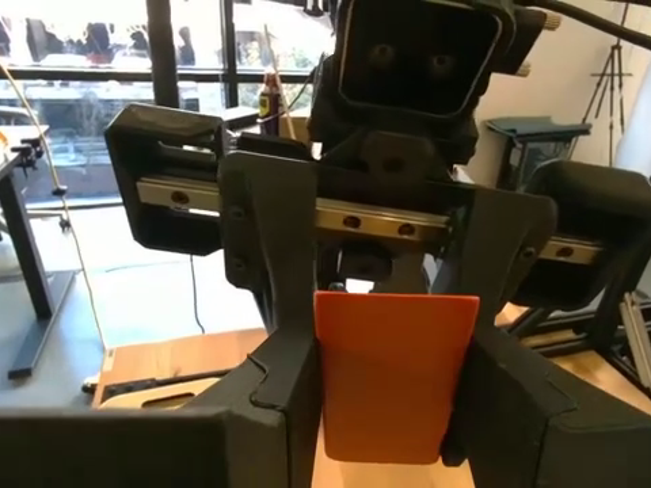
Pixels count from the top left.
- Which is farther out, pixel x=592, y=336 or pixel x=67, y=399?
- pixel x=67, y=399
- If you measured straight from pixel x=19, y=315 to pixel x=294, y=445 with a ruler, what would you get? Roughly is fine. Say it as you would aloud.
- two hundred forty-nine centimetres
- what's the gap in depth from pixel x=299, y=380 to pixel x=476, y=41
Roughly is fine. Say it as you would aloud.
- seven centimetres
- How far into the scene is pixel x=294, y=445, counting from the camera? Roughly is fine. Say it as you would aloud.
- seven centimetres
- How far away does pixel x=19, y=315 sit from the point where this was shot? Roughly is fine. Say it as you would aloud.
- two hundred ten centimetres
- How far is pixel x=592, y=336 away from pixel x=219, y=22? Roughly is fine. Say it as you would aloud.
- three hundred thirty centimetres
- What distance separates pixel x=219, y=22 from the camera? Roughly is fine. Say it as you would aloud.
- three hundred eighteen centimetres
